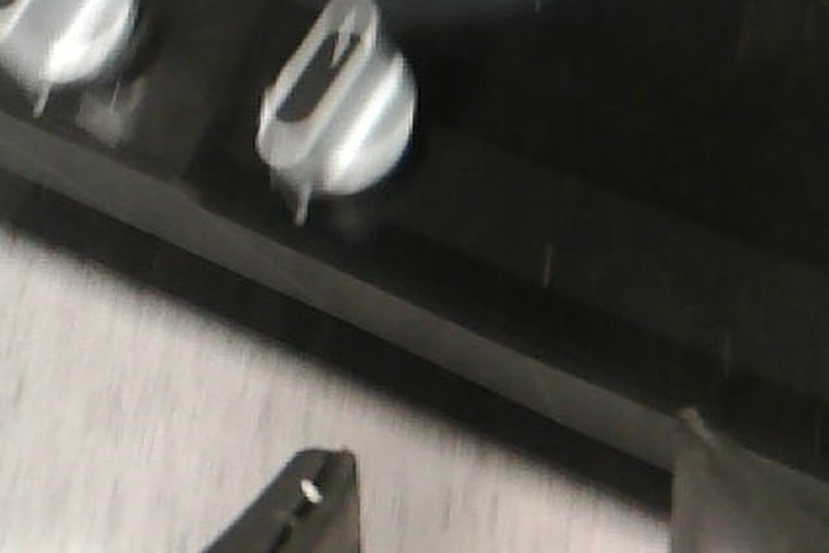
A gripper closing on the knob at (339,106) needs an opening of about 5 cm.
